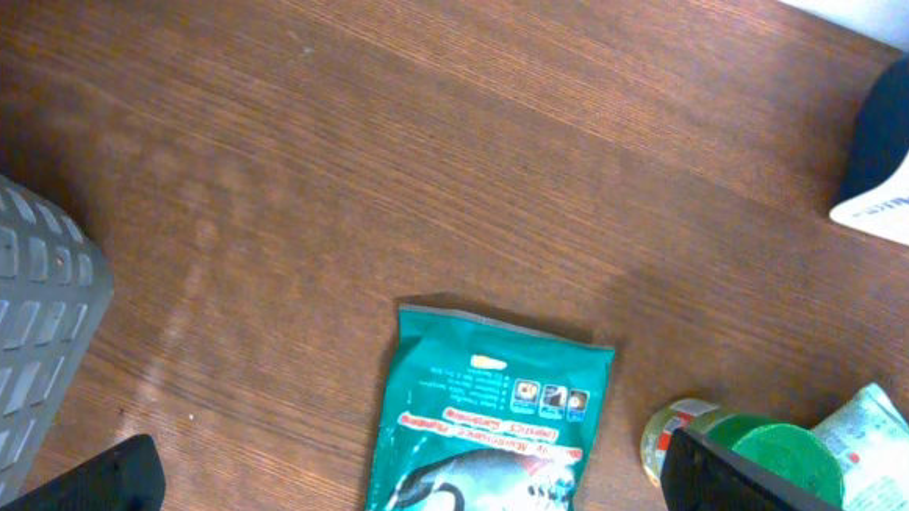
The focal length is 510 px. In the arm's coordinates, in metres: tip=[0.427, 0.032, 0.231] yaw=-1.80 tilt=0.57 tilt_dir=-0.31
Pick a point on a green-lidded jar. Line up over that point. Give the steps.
Green-lidded jar: at (770, 443)
Going straight down, the gripper lands at: (396, 374)
Offset right in the picture: about 0.189 m
Offset up in the picture: about -0.029 m
Picture right, in the arm's axes = (cos(yaw), sin(yaw)) = (cos(-1.80), sin(-1.80)) = (-0.227, -0.974)
Picture up, in the arm's axes = (-sin(yaw), cos(yaw)) = (0.974, -0.227)
Move = offset right * picture right + offset up * picture up = 0.189 * (-0.227, -0.974) + (-0.029) * (0.974, -0.227) = (-0.071, -0.178) m
Target = tip + move = (0.427, 0.032) + (-0.071, -0.178) = (0.356, -0.146) m
Distance to move = sqrt((-0.071)^2 + (-0.178)^2) = 0.192 m
Lined up to begin with (within 0.02 m)? 0.192 >= 0.02, so no
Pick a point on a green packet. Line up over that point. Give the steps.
Green packet: at (496, 385)
Going straight down, the gripper lands at: (396, 374)
Offset right in the picture: about 0.061 m
Offset up in the picture: about -0.005 m
Picture right, in the arm's axes = (cos(yaw), sin(yaw)) = (cos(-1.80), sin(-1.80)) = (-0.227, -0.974)
Picture up, in the arm's axes = (-sin(yaw), cos(yaw)) = (0.974, -0.227)
Move = offset right * picture right + offset up * picture up = 0.061 * (-0.227, -0.974) + (-0.005) * (0.974, -0.227) = (-0.019, -0.058) m
Target = tip + move = (0.427, 0.032) + (-0.019, -0.058) = (0.408, -0.026) m
Distance to move = sqrt((-0.019)^2 + (-0.058)^2) = 0.061 m
Lined up to begin with (within 0.02 m)? 0.061 >= 0.02, so no
